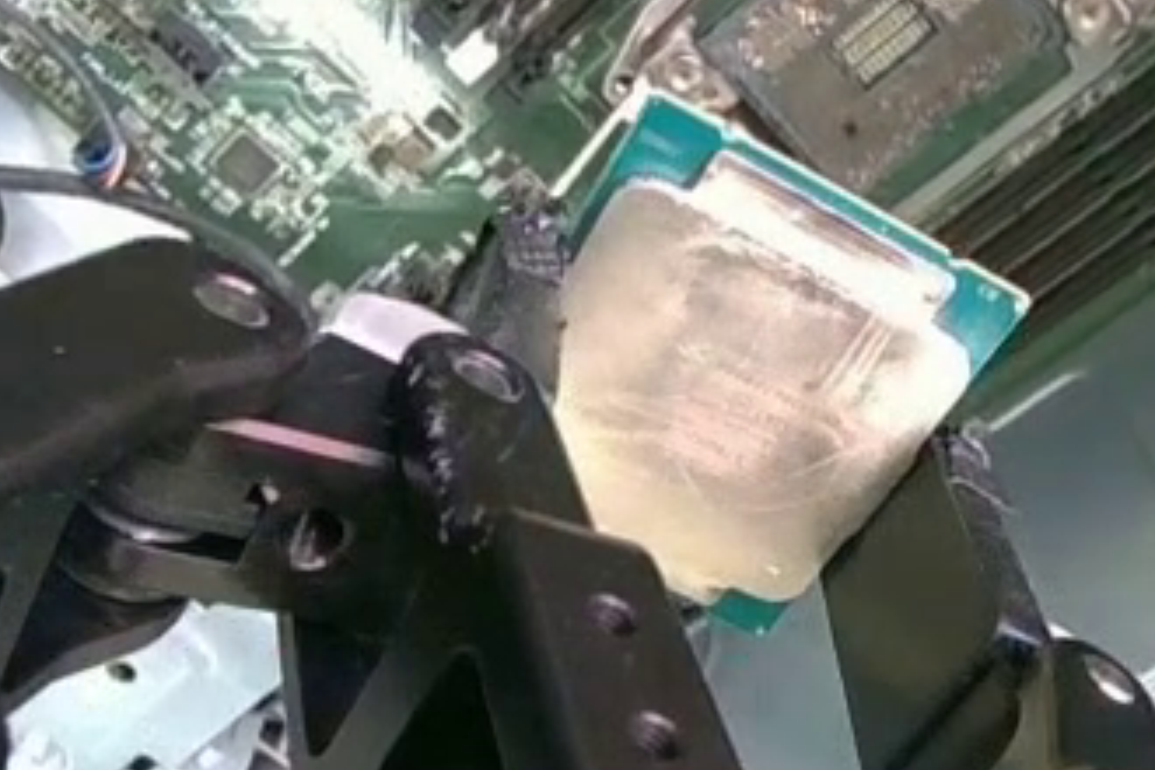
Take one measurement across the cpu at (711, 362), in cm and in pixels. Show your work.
Actual span ≈ 4.2 cm
Edge pixels: (566, 279), (903, 472)
Span in the image = sqrt((903 - 566)^2 + (472 - 279)^2) = 388 px
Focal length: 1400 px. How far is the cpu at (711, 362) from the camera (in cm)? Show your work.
Depth = focal length * actual span / span in the image = 1400 * 4.2 / 388 = 15.2 cm
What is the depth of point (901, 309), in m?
0.140
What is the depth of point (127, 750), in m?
0.301
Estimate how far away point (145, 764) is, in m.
0.310
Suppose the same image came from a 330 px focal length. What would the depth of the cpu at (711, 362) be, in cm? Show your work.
Depth = focal length * actual span / span in the image = 330 * 4.2 / 388 = 3.6 cm
